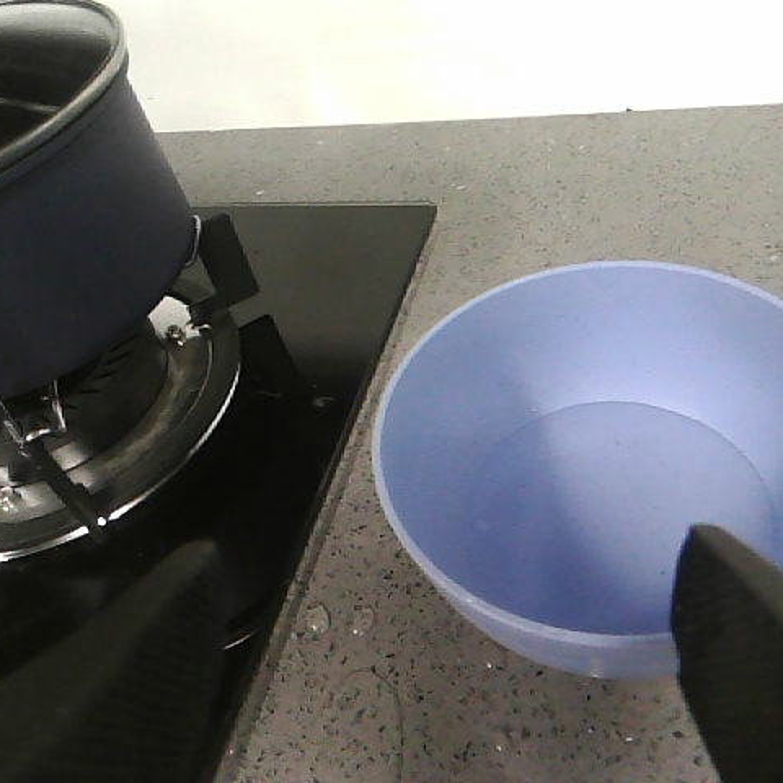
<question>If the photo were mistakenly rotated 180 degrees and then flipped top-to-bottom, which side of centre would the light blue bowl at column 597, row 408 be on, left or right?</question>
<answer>Left.</answer>
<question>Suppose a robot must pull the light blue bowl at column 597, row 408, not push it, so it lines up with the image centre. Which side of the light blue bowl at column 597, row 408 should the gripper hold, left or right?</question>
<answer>Left.</answer>
